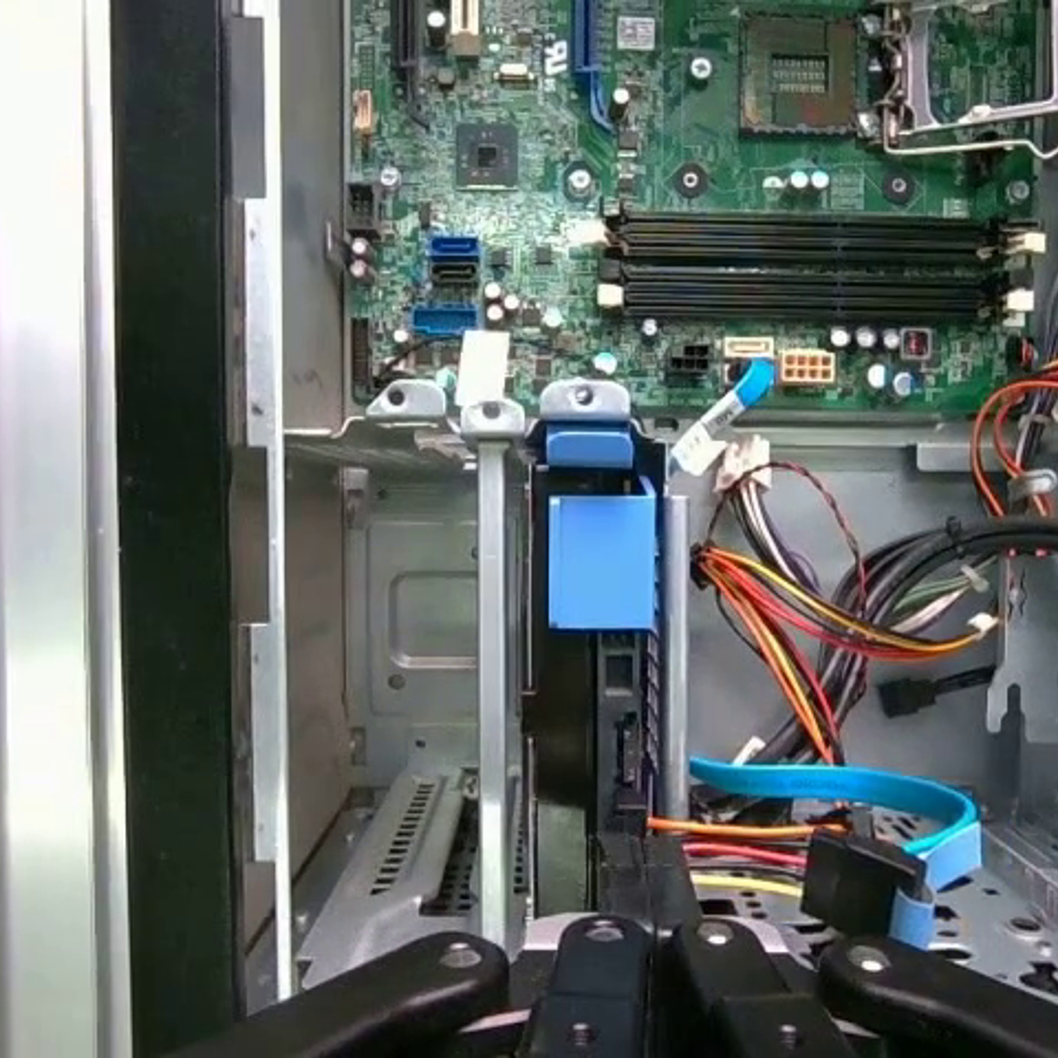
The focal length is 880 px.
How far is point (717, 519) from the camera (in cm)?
31.9
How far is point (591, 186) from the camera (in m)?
0.304
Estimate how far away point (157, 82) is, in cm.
14.7
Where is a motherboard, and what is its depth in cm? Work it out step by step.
Pixel: (655, 188)
Edges: (347, 207), (1034, 207)
Apparent span = 1034 - 347 = 687 px
True span ≈ 24.4 cm
Depth = focal length · true span / apparent span = 880 · 24.4 / 687 = 31.3 cm
